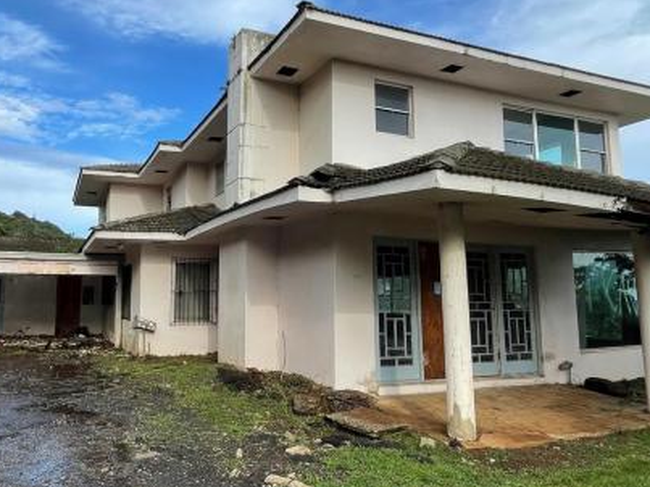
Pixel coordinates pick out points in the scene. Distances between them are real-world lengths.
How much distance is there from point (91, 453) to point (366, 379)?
4.29 m

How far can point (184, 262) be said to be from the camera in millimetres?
12835

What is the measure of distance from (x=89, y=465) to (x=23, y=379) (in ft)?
18.9

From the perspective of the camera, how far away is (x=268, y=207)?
309 inches

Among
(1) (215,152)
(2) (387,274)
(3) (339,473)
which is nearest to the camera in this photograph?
(3) (339,473)

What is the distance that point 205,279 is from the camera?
13087mm

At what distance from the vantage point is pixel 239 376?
907 cm

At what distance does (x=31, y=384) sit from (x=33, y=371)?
1.60m

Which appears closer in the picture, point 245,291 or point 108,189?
point 245,291

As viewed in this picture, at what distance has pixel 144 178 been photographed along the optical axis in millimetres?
17410

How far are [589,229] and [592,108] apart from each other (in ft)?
9.80

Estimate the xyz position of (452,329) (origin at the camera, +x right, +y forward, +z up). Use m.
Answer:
(1.41, 6.28, -0.98)

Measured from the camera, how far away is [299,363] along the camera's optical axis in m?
9.11

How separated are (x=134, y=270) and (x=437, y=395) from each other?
27.8 ft

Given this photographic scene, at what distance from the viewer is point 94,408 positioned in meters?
7.21

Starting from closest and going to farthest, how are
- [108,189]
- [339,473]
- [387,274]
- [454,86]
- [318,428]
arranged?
[339,473]
[318,428]
[387,274]
[454,86]
[108,189]

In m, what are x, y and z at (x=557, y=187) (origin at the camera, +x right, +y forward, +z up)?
(2.62, 6.47, 0.64)

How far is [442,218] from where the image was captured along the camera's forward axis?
6.46m

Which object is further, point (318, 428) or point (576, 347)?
point (576, 347)

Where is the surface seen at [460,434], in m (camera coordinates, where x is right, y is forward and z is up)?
(1.49, 6.24, -2.16)

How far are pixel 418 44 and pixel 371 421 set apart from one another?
19.2 feet

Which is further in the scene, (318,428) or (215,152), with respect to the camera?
(215,152)

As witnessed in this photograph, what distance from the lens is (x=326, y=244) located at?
8.43 m
